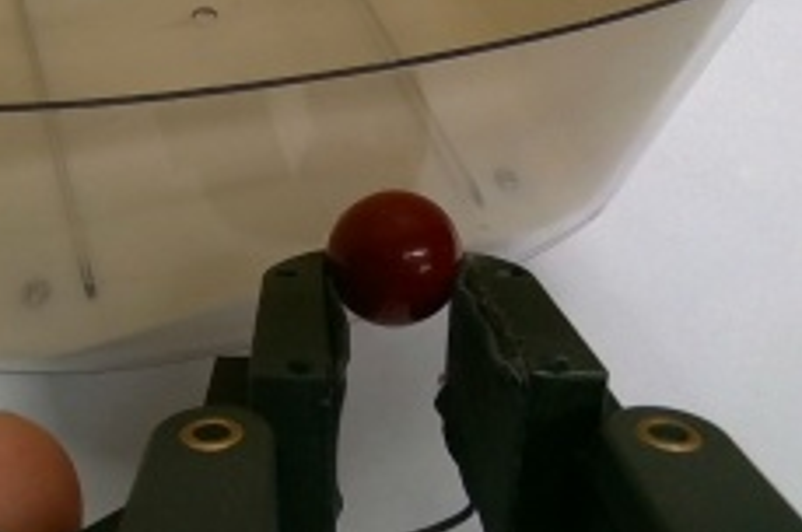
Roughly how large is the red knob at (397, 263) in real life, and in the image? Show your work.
True span ≈ 1.8 cm
Edges: (374, 193), (416, 319)
Span in pixels = √((416 − 374)² + (319 − 193)²) = 133 px
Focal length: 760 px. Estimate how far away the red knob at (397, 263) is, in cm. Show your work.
Depth = focal length × true span / span in pixels = 760 × 1.8 / 133 = 10.3 cm
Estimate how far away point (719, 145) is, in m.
0.20
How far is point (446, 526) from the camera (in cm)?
13.8
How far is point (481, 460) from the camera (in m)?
0.09
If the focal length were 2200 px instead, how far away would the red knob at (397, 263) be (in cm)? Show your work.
Depth = focal length × true span / span in pixels = 2200 × 1.8 / 133 = 29.8 cm
